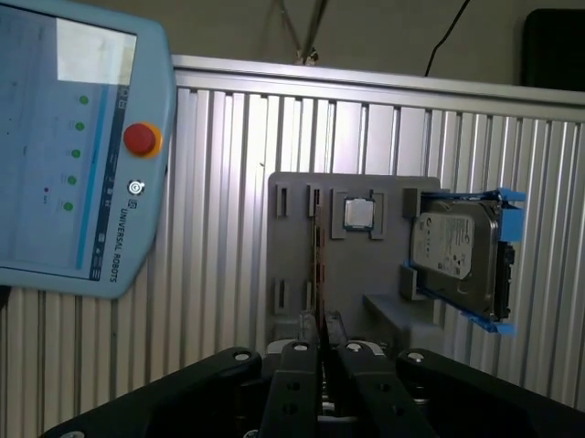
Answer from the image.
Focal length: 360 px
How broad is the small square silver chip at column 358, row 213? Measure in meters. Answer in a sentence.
Edge to edge, the small square silver chip at column 358, row 213 spans 0.033 m.
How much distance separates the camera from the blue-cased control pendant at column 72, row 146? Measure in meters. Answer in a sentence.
The distance from the camera to the blue-cased control pendant at column 72, row 146 is 0.370 m.
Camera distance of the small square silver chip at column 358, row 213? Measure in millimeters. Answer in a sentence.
The camera sees the small square silver chip at column 358, row 213 at a depth of 415 mm.
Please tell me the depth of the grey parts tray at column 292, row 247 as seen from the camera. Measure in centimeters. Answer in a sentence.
The distance from the camera to the grey parts tray at column 292, row 247 is 42.2 cm.
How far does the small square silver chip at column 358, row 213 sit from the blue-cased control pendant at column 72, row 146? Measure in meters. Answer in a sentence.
The Euclidean distance from the blue-cased control pendant at column 72, row 146 to the small square silver chip at column 358, row 213 measures 0.314 m.
